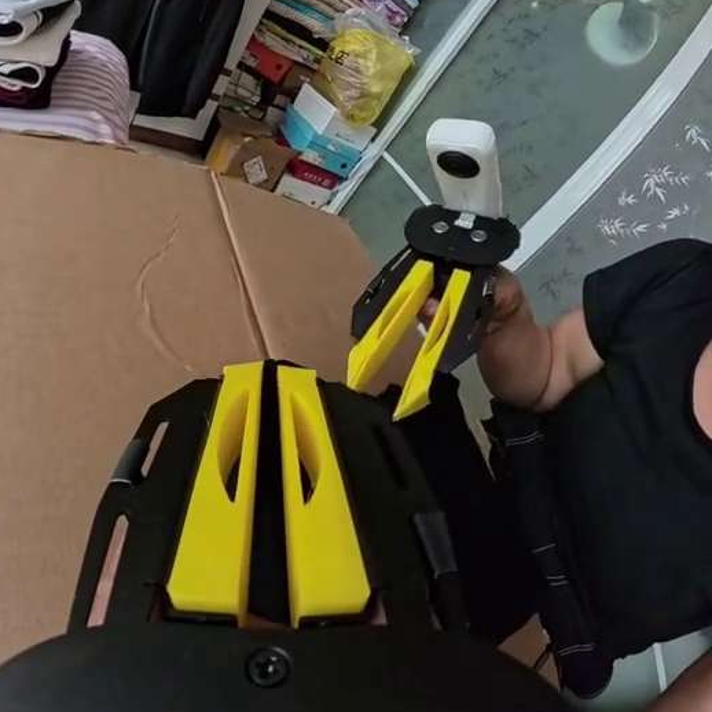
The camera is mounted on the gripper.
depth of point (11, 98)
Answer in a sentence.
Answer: From where the picture was taken, point (11, 98) is about 12.0 in away.
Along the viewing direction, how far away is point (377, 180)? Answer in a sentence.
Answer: Seen from the camera, point (377, 180) lies at a depth of 73.2 in.
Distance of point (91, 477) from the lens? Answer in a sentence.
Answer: Relative to the camera, point (91, 477) sits at a depth of 7.0 in.
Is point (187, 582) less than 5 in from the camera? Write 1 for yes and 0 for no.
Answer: 1
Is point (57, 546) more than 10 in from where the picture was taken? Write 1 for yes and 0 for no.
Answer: 0
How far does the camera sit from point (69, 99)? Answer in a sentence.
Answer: Point (69, 99) lies at roughly 16.0 in from the camera.
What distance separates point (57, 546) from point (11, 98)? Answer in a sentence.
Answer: Taking depth into account, point (57, 546) and point (11, 98) are 22.2 in apart.
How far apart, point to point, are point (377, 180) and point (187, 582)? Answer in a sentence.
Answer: In the real scene, point (377, 180) and point (187, 582) are separated by 79.9 in, point to point.
